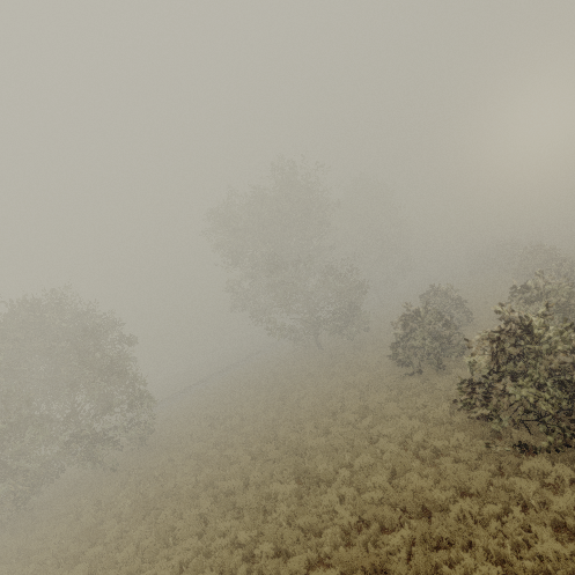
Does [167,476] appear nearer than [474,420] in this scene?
No

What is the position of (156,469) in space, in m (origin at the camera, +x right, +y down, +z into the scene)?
(-7.25, 10.13, 19.35)

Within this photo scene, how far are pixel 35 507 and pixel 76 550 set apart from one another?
9.48m

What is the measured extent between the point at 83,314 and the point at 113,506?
11594mm

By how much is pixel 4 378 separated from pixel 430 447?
20.4 metres

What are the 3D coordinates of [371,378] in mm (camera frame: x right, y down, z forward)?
(4650, 5178, 20322)

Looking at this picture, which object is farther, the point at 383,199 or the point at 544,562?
the point at 383,199

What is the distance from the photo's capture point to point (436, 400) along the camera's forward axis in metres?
14.5

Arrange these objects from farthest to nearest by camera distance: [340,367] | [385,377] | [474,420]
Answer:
1. [340,367]
2. [385,377]
3. [474,420]

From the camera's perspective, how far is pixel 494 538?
7.31 m

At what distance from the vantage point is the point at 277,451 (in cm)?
1531

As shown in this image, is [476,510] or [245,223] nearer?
[476,510]

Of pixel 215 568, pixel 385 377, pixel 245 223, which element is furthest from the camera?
pixel 245 223

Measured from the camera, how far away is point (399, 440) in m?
12.7

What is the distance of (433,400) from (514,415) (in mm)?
3097

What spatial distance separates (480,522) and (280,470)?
7702 mm

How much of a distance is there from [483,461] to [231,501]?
8.42 m

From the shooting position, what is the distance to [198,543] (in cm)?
1045

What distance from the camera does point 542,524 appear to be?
24.1 ft

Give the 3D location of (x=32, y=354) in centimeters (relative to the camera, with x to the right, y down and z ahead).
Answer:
(-1517, 408, 2114)

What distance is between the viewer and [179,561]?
405 inches

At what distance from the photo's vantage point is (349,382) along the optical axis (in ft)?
72.0
